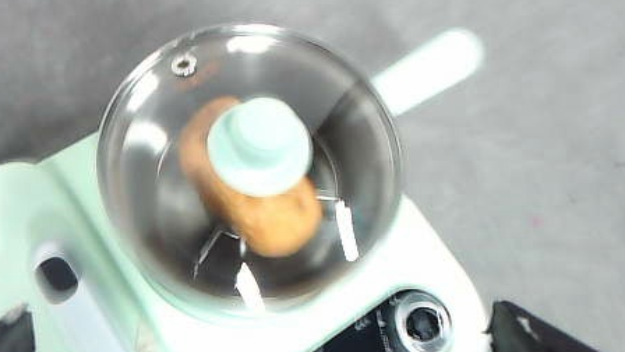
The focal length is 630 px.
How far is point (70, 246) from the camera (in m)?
0.343
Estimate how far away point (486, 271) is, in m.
0.463
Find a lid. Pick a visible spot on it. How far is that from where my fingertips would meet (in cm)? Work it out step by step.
Where the fingertips would meet: pixel (269, 324), depth ~ 12.3 cm
Lid: pixel (249, 164), depth ~ 28.9 cm
Forward = object depth - fingertip depth = 28.9 - 12.3 = 16.6 cm
Right of the fingertips ~ -0.8 cm
Down from the fingertips ~ -3.3 cm
Total distance = sqrt(forward**2 + right**2 + down**2) = sqrt(16.6**2 + (-0.8)**2 + (-3.3)**2) = 16.9 cm
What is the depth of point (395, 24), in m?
0.521
